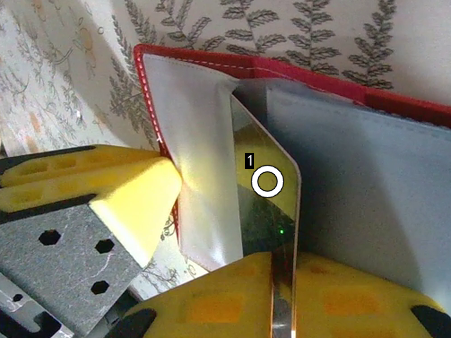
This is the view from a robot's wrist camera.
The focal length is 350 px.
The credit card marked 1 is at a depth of 92 mm.
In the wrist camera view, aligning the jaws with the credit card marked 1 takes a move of 4 mm to the left and 22 mm up.
